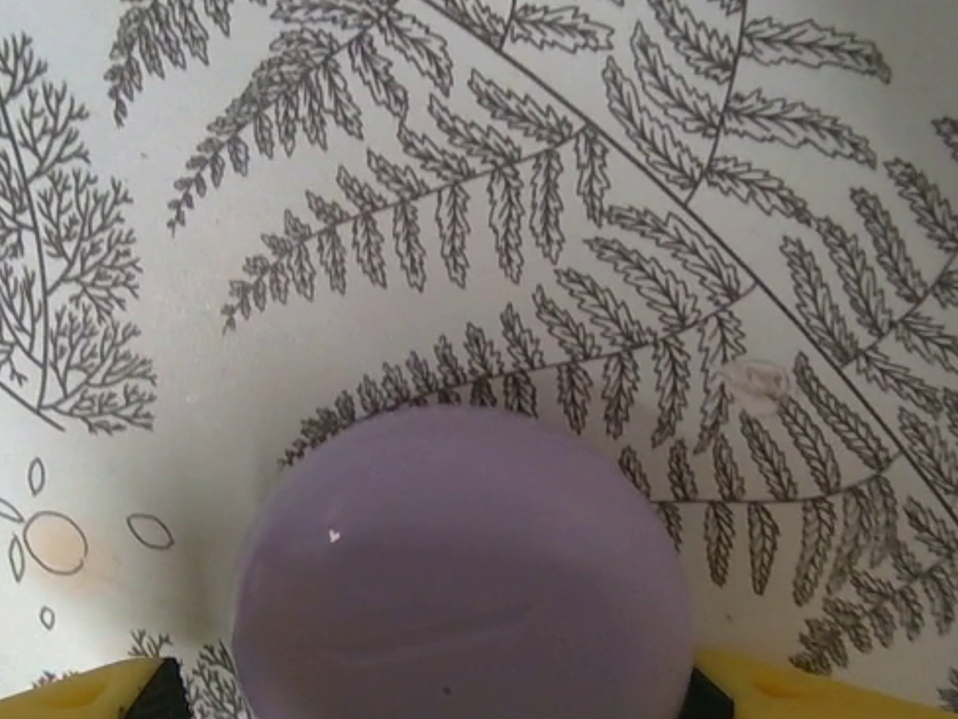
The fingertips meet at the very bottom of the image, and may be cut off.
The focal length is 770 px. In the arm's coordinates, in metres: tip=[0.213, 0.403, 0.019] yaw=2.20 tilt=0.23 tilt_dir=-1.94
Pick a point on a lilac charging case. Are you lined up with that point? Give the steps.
Lilac charging case: at (460, 625)
Spot straight below the gripper: (425, 690)
Gap right in the picture ≈ 0.006 m
Gap up in the picture ≈ 0.018 m
Picture right, in the arm's axes = (cos(yaw), sin(yaw)) = (cos(2.20), sin(2.20)) = (-0.589, 0.808)
Picture up, in the arm's axes = (-sin(yaw), cos(yaw)) = (-0.808, -0.589)
Move = gap right × picture right + gap up × picture up = 0.006 × (-0.589, 0.808) + 0.018 × (-0.808, -0.589) = (-0.018, -0.006) m
Goal = tip + move = (0.213, 0.403) + (-0.018, -0.006) = (0.195, 0.397) m
Length of the move = √((-0.018)² + (-0.006)²) = 0.019 m
Lined up (within 0.02 m)? 0.019 < 0.02, so yes
